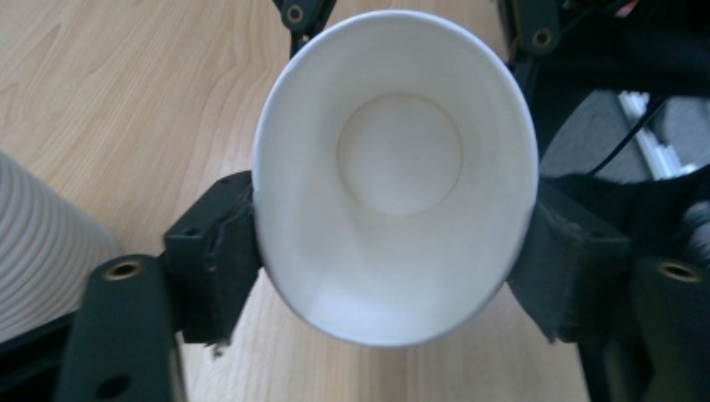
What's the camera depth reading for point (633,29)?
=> about 34.6 centimetres
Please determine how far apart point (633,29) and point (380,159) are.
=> about 38.6 centimetres
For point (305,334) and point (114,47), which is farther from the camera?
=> point (114,47)
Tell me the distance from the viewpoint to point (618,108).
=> about 99.1 centimetres
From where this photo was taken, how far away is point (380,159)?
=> about 10.5 centimetres
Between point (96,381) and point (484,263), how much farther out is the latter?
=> about 4.1 centimetres
